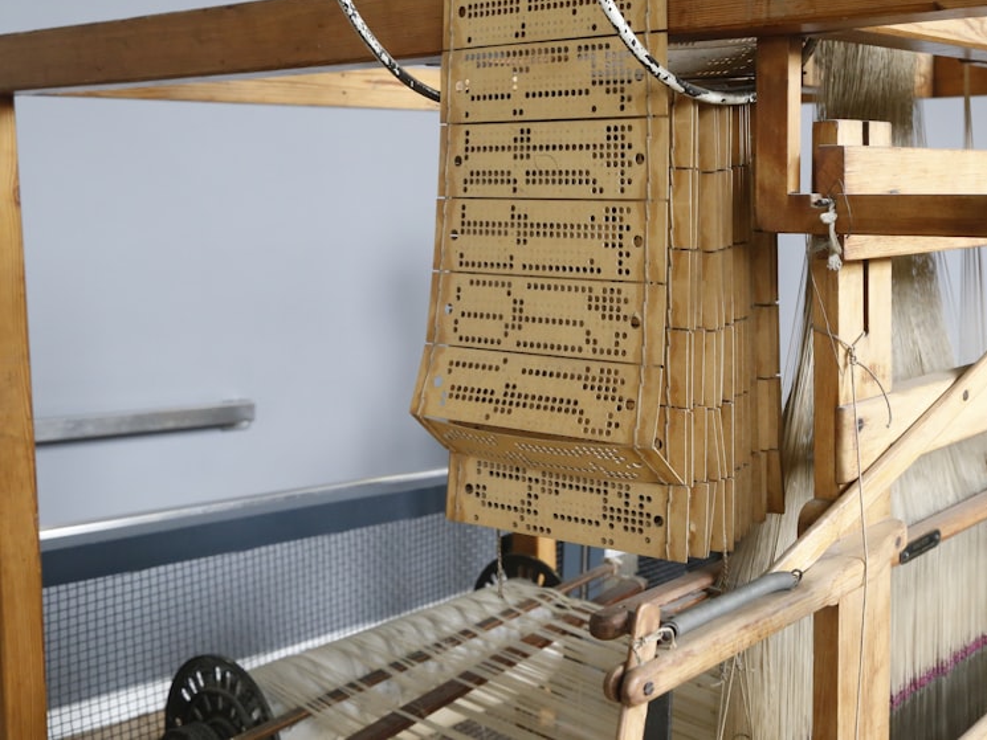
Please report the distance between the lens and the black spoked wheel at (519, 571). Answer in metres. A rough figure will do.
2.6m.
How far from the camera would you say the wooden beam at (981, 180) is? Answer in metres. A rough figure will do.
1.6m.
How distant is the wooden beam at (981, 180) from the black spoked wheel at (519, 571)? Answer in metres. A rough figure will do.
1.3m.
